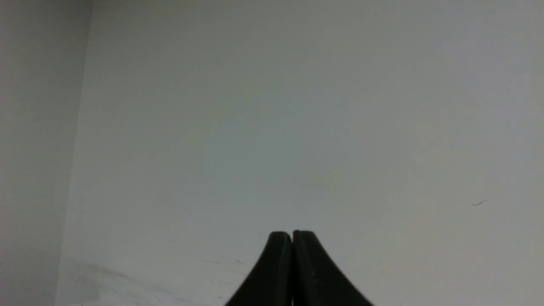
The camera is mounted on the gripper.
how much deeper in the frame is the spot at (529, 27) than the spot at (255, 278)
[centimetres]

24.2 cm more distance.

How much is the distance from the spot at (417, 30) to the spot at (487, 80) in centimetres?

Estimated: 8.8 cm.

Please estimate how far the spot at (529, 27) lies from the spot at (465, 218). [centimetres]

17.1 cm

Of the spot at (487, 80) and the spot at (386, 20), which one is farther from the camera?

The spot at (386, 20) is more distant.

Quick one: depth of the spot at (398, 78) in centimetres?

Estimated at 39.0 cm.

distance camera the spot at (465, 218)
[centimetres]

About 33.6 cm.

